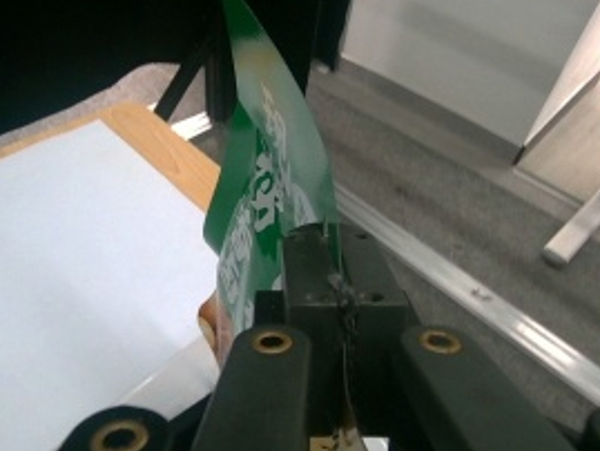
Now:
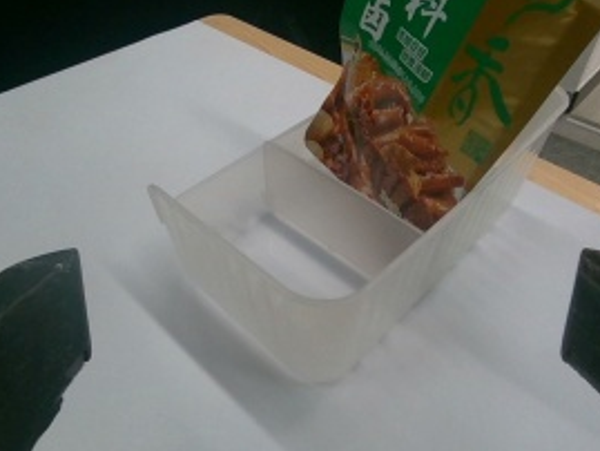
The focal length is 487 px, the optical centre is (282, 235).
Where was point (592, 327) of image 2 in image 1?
on the gripper
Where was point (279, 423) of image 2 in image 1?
out of view
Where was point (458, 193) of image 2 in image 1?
out of view
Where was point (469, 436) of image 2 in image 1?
out of view
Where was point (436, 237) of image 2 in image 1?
out of view
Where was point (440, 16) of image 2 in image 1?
hidden
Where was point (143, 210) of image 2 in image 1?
out of view
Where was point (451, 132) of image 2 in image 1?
out of view
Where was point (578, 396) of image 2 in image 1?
out of view
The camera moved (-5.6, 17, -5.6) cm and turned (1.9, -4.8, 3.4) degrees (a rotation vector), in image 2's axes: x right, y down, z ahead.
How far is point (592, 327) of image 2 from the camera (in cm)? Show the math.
Match in image 1: it moves with the camera, so can't triangulate
Estimated depth ≈ 8.1 cm
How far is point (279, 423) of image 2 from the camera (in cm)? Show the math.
Match in image 1: out of view, so can't triangulate
Estimated depth ≈ 25.1 cm
